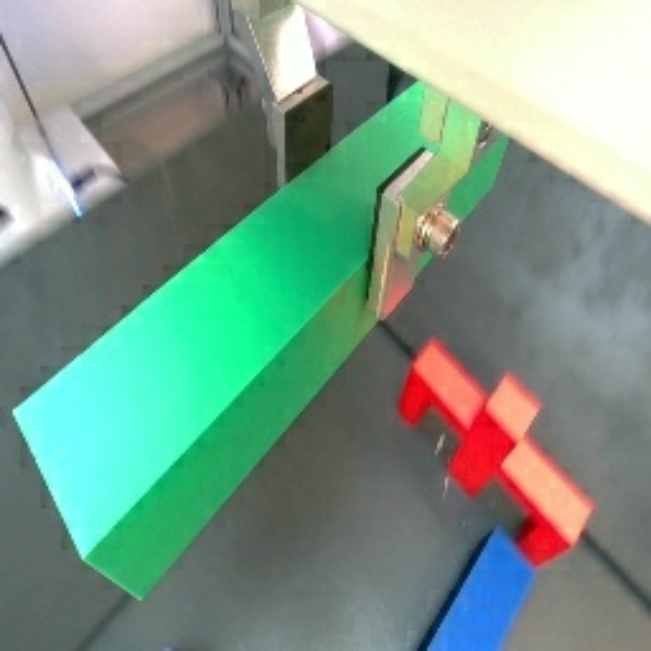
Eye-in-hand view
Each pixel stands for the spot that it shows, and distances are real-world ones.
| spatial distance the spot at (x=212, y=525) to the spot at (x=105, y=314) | 0.162 m |
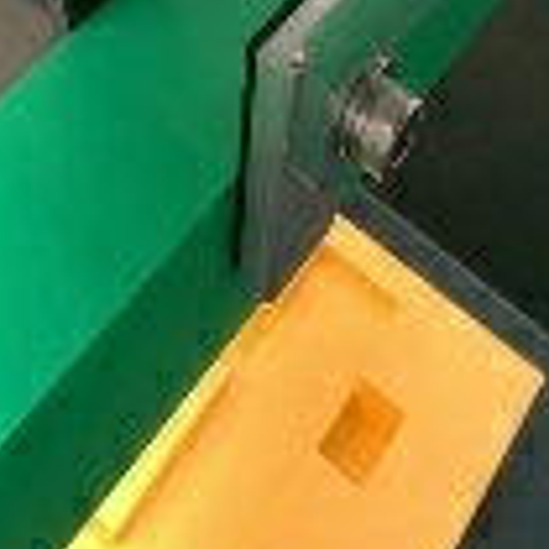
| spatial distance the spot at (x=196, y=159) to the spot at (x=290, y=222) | 0.018 m |
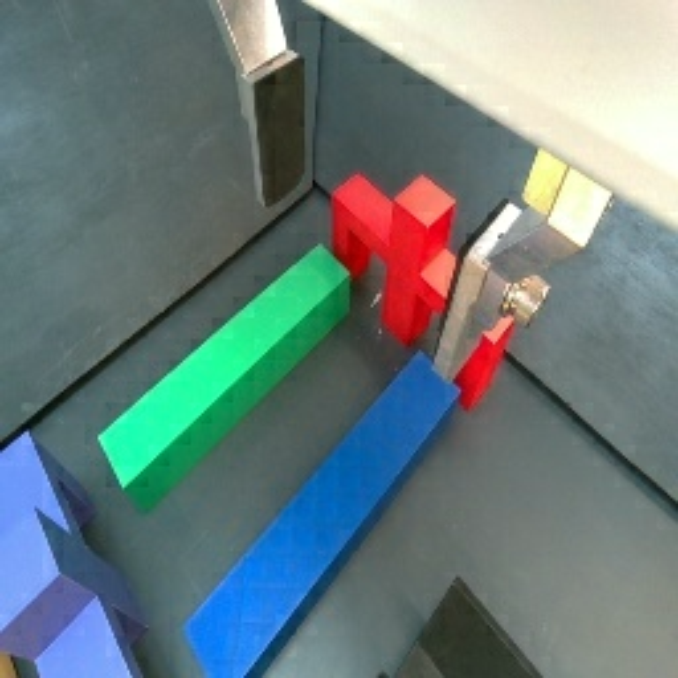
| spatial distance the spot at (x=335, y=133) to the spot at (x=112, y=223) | 0.210 m |
